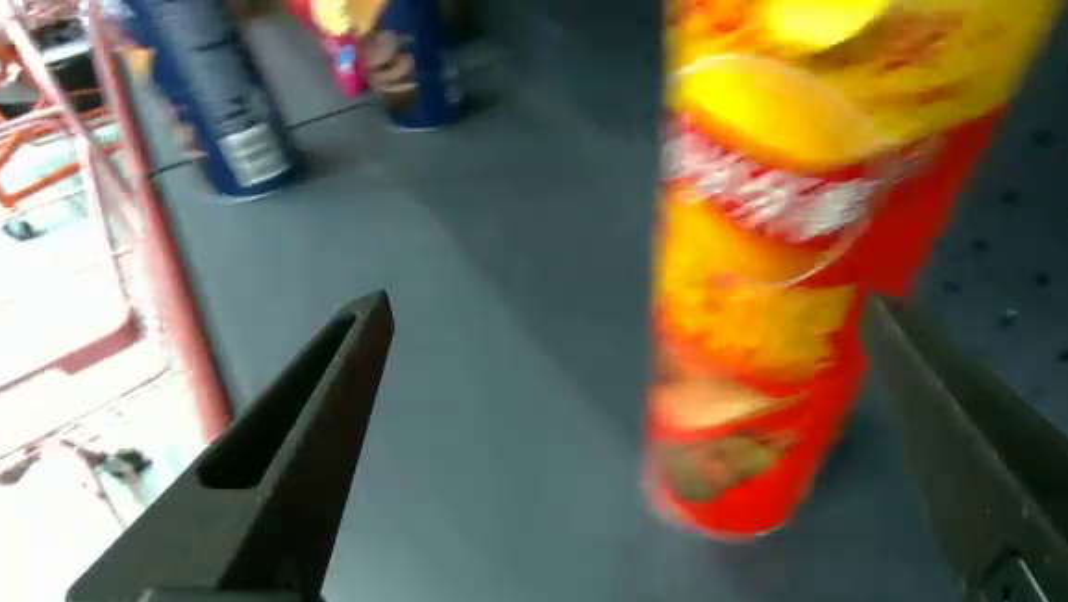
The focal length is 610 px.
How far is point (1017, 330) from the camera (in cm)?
26.0
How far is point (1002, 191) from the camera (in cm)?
24.5
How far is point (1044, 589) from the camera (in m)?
0.07
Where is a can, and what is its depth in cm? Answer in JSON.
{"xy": [204, 73], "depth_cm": 33.8}
